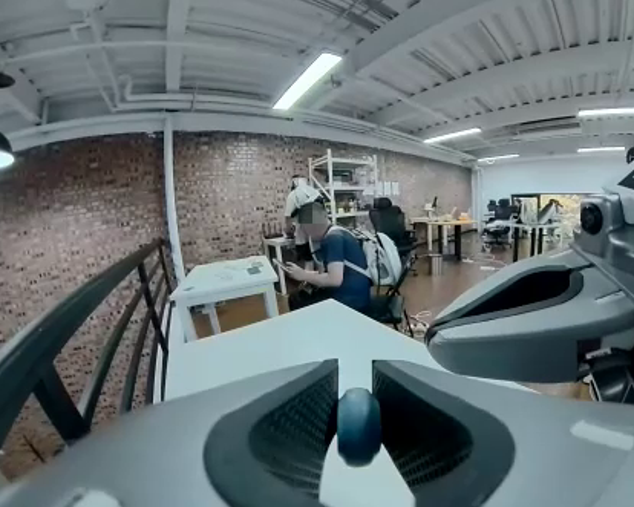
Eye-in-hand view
Operator: Taking point (279, 78) as the closer one, how much farther is point (343, 164)? Give it in metres. Tell me briefly.
Robot: The range offset of point (343, 164) beyond point (279, 78) is 0.81 metres.
Operator: Taking point (544, 271) as the closer one, how much farther is point (424, 149)? Give it in metres. Tell me briefly.
Robot: The range offset of point (424, 149) beyond point (544, 271) is 4.86 metres.
Operator: Determine the distance from point (210, 153) to point (424, 149). Give it in metres. Tell me briefly.
Robot: Point (210, 153) and point (424, 149) sit about 4.69 metres from each other.
Operator: Depth estimate for point (210, 153), please. Give it in metres. Tell me briefly.
Robot: In camera coordinates, point (210, 153) has a depth of 3.03 metres.
Operator: What's the camera depth reading for point (241, 242)? Give it in metres. Tell me briefly.
Robot: Along the camera's viewing axis, point (241, 242) is 3.41 metres out.
Operator: Work out how far point (343, 164) is from point (544, 271). Give it in metres. Tell me briefly.
Robot: The distance separating point (343, 164) and point (544, 271) is roughly 3.80 metres.
